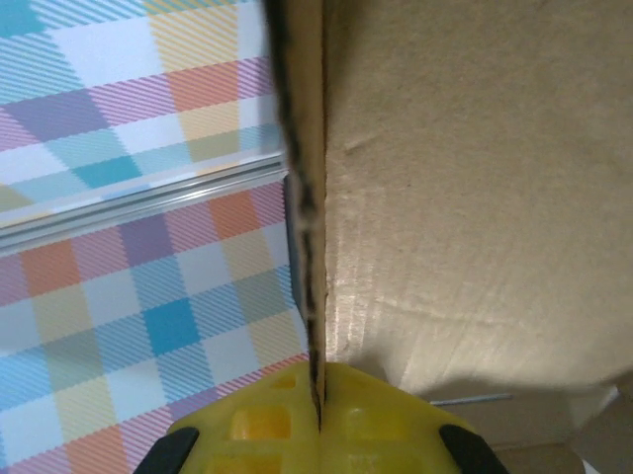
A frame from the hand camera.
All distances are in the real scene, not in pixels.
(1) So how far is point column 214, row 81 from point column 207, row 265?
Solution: roughly 37.6 centimeters
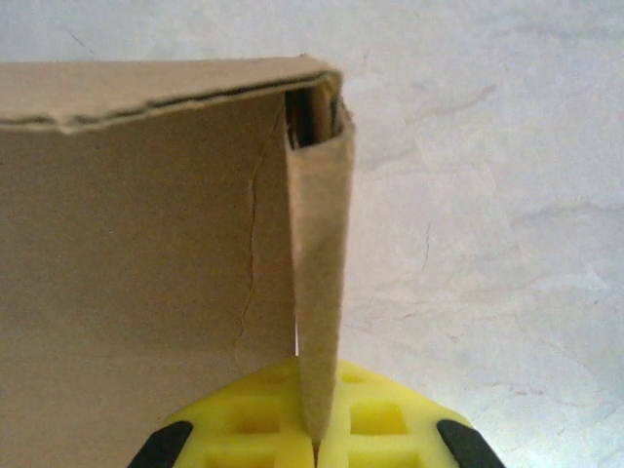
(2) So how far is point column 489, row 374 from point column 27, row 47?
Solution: roughly 47.5 centimeters
